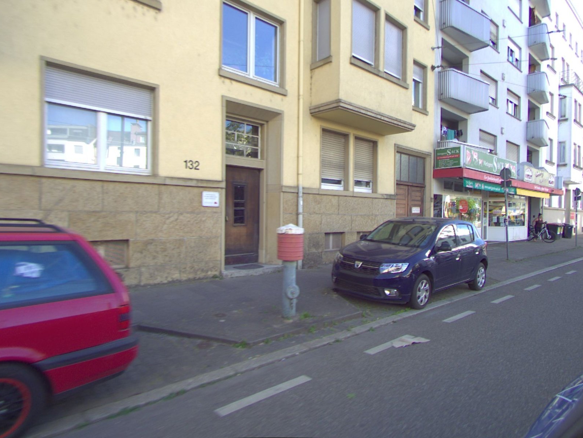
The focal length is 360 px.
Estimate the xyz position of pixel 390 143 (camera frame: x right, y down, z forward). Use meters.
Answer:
(3.32, -2.46, 12.30)

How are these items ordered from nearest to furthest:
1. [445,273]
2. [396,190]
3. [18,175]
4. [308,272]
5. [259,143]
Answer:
[18,175], [445,273], [308,272], [259,143], [396,190]

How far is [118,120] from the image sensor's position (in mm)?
6649

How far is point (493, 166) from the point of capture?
51.0ft

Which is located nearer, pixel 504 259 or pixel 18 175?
pixel 18 175

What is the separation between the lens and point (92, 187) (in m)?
6.07

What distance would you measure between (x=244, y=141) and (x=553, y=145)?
2586 centimetres

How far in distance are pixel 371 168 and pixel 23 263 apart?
10498mm

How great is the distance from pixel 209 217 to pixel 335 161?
4558 mm

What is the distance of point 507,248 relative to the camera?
15.9m

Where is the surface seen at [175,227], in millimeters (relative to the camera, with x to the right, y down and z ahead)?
(-2307, 169, 7110)

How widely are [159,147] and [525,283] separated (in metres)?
8.79

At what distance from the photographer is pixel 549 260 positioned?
13.1 m

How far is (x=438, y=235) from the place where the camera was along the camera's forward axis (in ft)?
22.3

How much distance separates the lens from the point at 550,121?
25390 mm

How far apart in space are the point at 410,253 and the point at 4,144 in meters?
6.60

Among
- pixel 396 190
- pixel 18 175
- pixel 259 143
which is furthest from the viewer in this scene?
pixel 396 190

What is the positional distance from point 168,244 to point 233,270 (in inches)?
61.8

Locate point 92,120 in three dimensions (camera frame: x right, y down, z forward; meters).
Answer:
(-3.56, -1.68, 6.32)

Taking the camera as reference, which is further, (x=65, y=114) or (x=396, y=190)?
(x=396, y=190)

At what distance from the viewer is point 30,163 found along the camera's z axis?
18.1 ft

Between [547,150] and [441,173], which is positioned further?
[547,150]

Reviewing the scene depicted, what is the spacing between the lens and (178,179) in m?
7.08
